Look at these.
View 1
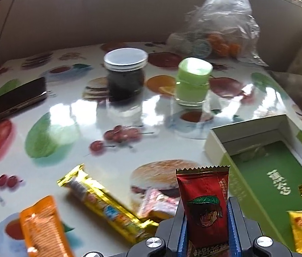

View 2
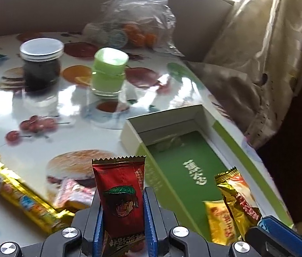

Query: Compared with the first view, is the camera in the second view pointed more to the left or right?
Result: Right.
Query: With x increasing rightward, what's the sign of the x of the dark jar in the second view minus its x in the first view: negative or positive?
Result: Negative.
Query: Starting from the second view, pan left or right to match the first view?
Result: Left.
